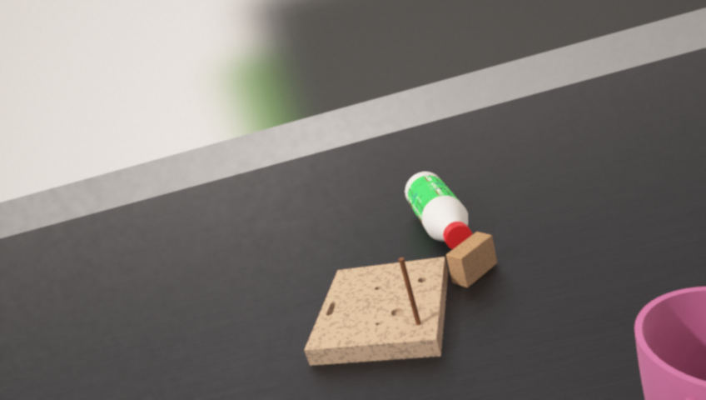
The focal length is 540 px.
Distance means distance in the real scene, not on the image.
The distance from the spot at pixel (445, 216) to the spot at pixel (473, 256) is 0.08 metres.
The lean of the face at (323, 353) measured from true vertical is 0°.
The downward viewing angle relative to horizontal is 22°.
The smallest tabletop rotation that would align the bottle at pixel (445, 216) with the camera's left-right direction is 83°.
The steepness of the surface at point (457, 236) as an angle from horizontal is 90°.
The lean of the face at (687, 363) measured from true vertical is 5°.
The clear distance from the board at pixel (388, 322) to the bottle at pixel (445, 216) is 0.02 metres.
